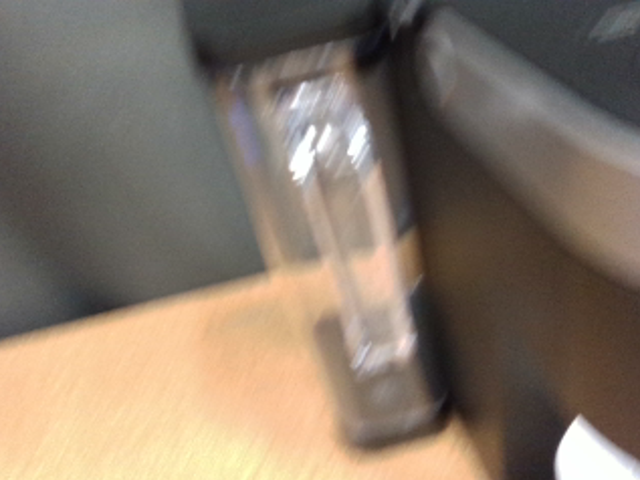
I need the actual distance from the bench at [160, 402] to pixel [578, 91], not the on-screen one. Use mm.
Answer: ~417 millimeters.
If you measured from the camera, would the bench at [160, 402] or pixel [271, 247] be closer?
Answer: Pixel [271, 247].
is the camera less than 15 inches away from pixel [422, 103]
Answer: Yes.
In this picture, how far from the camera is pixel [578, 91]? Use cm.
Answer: ~14.3 centimeters.
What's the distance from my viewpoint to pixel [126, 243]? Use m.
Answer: ~0.532 meters.
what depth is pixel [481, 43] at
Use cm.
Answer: ~17.8 centimeters.
